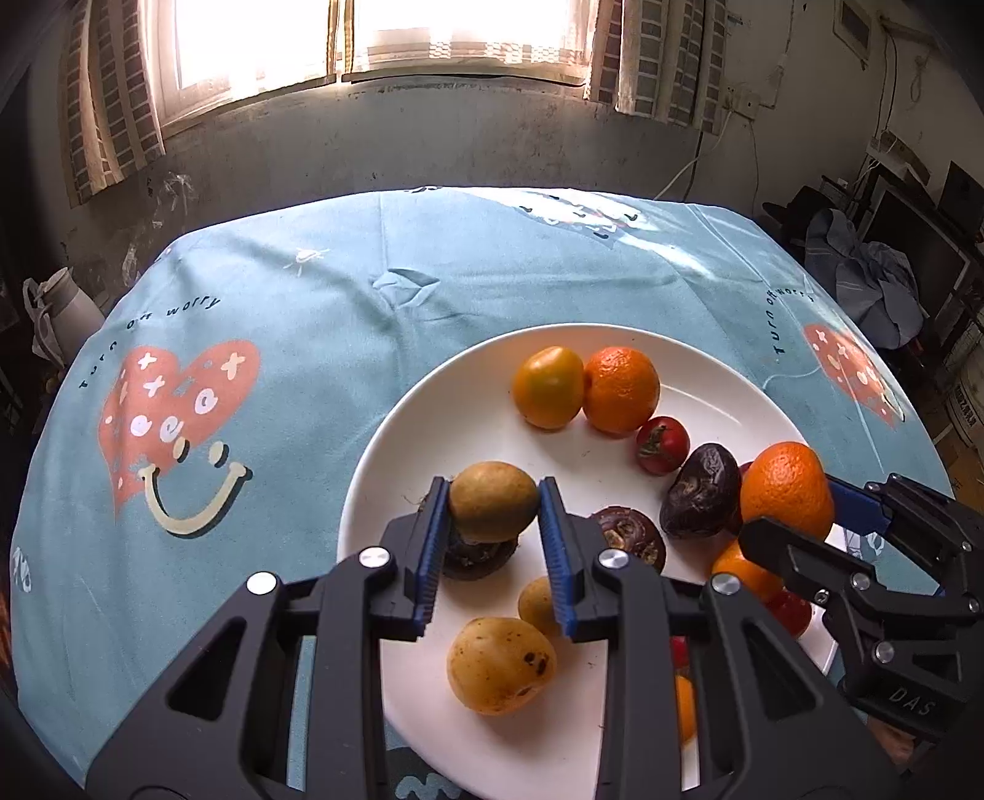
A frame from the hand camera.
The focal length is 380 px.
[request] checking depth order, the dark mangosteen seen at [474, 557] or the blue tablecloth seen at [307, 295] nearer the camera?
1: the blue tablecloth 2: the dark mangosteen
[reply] 2: the dark mangosteen
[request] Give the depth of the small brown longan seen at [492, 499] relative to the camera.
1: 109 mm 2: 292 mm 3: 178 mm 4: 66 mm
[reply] 1: 109 mm
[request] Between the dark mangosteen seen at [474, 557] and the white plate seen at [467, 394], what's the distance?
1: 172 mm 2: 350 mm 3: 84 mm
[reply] 3: 84 mm
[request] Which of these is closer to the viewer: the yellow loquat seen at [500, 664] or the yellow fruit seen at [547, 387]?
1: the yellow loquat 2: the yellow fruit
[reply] 1: the yellow loquat
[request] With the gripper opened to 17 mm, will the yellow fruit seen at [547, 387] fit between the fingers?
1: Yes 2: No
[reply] 2: No
